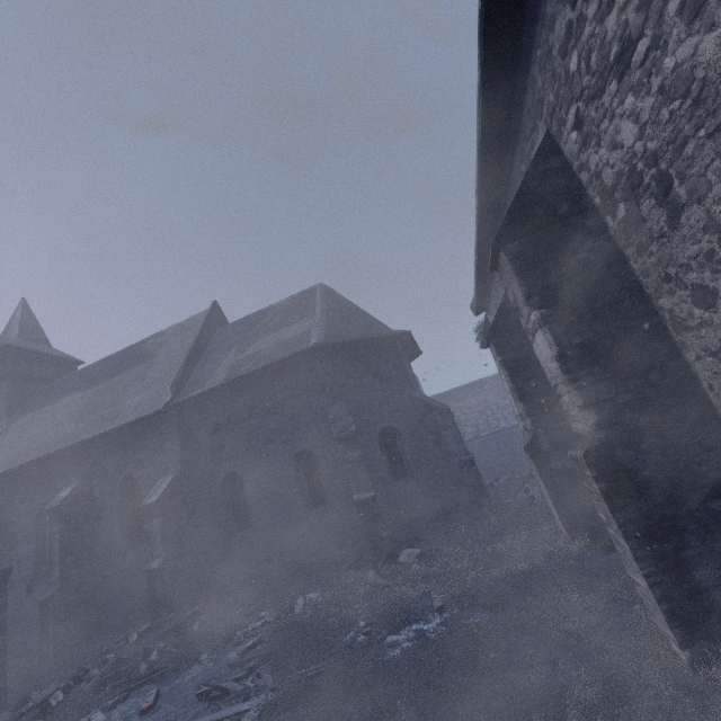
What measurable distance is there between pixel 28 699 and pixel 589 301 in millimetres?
12504

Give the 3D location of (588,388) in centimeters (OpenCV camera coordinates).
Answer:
(238, 29, 376)

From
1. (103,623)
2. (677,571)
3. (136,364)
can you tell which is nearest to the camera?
(677,571)

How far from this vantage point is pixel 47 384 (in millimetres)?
21703

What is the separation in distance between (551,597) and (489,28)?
23.2 feet

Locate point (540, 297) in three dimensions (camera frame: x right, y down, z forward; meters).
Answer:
(2.02, -0.70, 4.06)

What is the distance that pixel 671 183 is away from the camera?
292 cm

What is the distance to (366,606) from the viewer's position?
23.6 feet

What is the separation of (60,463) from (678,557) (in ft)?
62.1

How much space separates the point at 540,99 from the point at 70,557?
17759 millimetres

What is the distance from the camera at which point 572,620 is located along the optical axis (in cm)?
458

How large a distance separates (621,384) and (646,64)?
8.90ft

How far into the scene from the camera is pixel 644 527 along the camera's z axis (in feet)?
11.1

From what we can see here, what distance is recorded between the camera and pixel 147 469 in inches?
524

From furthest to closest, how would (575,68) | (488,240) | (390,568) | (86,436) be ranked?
(86,436), (390,568), (488,240), (575,68)

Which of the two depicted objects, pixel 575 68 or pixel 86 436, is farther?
pixel 86 436

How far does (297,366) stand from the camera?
12.9 m

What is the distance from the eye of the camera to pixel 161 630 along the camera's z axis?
10.1 metres

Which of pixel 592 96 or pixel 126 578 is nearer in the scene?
pixel 592 96

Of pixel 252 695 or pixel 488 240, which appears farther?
pixel 488 240

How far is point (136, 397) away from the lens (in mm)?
15133

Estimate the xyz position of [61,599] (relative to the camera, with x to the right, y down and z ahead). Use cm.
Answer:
(-980, 784, 1181)

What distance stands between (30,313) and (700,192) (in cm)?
3265
